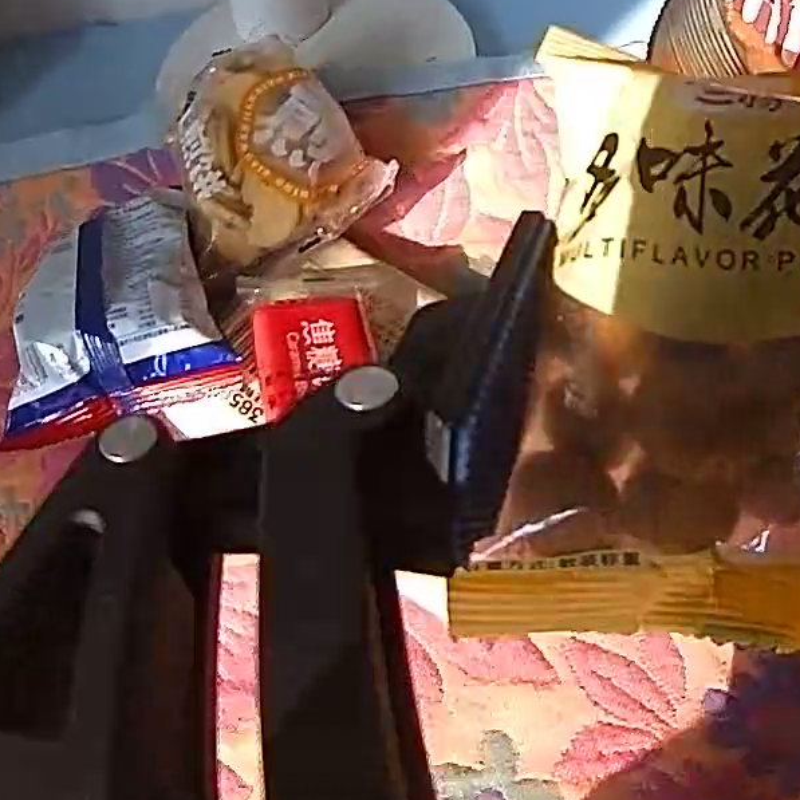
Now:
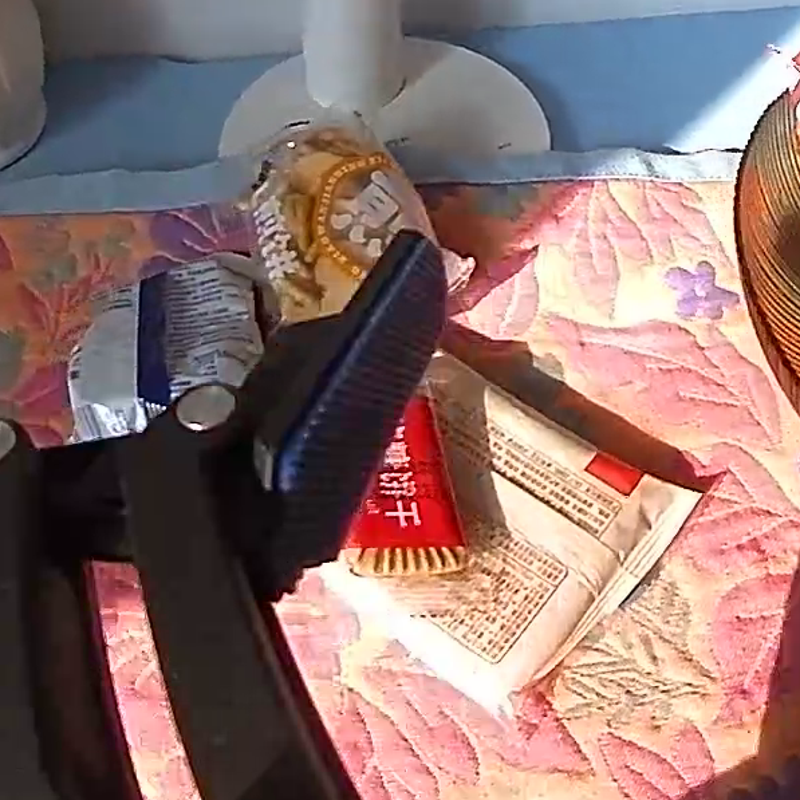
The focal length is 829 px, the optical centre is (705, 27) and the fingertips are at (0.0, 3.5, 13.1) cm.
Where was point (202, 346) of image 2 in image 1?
[137, 274]
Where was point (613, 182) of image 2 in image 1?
[538, 81]
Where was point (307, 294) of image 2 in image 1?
[235, 213]
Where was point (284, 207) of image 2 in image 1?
[208, 130]
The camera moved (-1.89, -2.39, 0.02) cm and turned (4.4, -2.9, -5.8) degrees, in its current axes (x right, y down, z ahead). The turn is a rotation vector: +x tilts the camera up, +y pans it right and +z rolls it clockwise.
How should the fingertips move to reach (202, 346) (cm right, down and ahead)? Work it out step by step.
Match in image 1: (137, 274)
Lens distortion: too large to triangulate
Depth by eye ≈ 20.8 cm
Right of the camera ≈ -15.6 cm
Down from the camera ≈ 9.9 cm
Offset = (right, down, depth) - fingertips = (-15.6, 9.9, 20.8) - (0.0, 3.5, 13.1) = (-15.6, 6.4, 7.7) cm
If I closed now, would that point be between the fingertips? no
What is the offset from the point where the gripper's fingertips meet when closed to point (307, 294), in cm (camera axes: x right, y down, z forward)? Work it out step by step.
Match in image 1: (235, 213)
Lens distortion: too large to triangulate
Depth by eye ≈ 24.4 cm
Right of the camera ≈ -13.3 cm
Down from the camera ≈ 8.9 cm
Offset = (right, down, depth) - fingertips = (-13.3, 8.9, 24.4) - (0.0, 3.5, 13.1) = (-13.3, 5.4, 11.3) cm
If I closed now, would that point be between the fingertips? no
